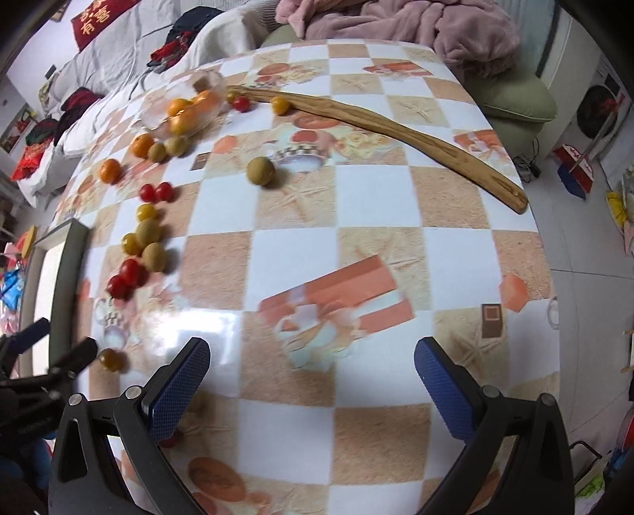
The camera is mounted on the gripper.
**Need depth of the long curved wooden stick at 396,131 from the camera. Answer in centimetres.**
Close to 19.6 centimetres.

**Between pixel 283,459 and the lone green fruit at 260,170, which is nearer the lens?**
Pixel 283,459 is in front.

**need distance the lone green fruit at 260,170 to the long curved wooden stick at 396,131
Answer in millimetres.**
Around 134 millimetres, point to point.

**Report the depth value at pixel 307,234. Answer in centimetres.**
18.3 centimetres from the camera.

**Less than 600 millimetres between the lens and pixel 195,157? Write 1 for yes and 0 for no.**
1

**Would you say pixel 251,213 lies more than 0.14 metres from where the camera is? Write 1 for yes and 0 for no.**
1

